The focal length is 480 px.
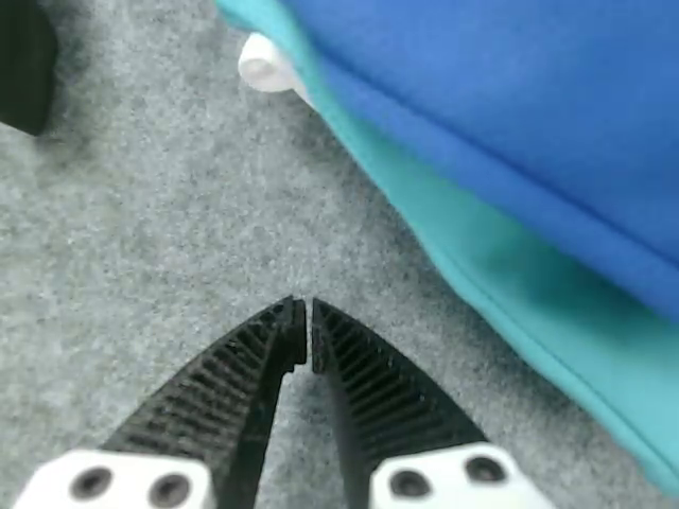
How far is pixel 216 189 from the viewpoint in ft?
0.444

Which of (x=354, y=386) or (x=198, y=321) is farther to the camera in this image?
(x=198, y=321)

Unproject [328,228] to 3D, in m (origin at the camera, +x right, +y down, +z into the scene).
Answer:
(-0.001, -0.005, 0.135)

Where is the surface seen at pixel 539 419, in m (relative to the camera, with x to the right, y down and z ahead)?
(0.056, 0.047, 0.133)

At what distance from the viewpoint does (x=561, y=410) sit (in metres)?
0.133

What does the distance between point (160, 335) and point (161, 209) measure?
35 millimetres

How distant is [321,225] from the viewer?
0.135 meters

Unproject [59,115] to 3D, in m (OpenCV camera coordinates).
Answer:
(-0.077, -0.037, 0.137)

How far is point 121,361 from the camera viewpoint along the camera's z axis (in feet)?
0.432

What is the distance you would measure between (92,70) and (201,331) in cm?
8.0

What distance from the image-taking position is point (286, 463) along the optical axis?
13.0 centimetres

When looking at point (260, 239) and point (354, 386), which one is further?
point (260, 239)

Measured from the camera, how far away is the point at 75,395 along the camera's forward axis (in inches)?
5.15

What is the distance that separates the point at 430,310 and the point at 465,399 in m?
0.026

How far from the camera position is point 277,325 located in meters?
0.114

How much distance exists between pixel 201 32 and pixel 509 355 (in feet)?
0.414

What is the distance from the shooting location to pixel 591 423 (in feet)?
0.435

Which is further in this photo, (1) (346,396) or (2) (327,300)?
(2) (327,300)

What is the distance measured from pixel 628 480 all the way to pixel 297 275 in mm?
107

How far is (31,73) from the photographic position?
0.127 metres
